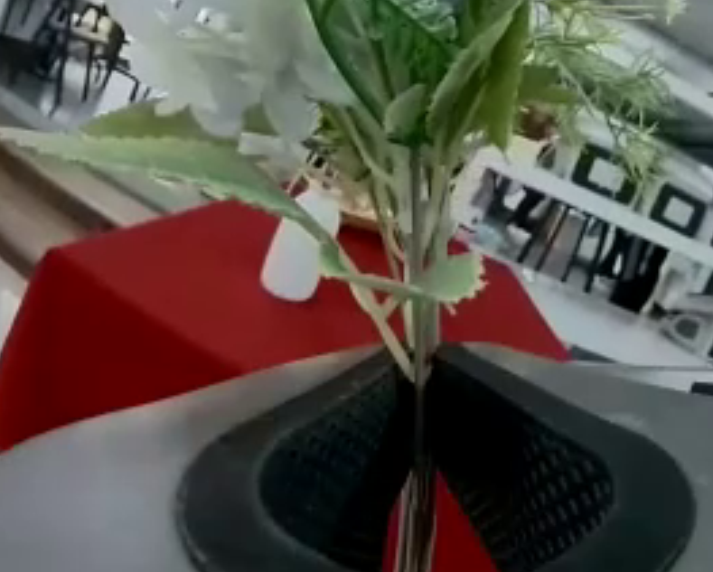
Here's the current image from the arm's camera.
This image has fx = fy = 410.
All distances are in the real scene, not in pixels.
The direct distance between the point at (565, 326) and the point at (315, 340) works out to 43.6 inches.
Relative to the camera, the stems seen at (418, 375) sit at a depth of 4.4 inches.
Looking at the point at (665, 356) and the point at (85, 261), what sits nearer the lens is the point at (85, 261).
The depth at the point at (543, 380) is 3.6 inches.
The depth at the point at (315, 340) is 16.1 inches.
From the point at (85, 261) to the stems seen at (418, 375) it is 13.7 inches.
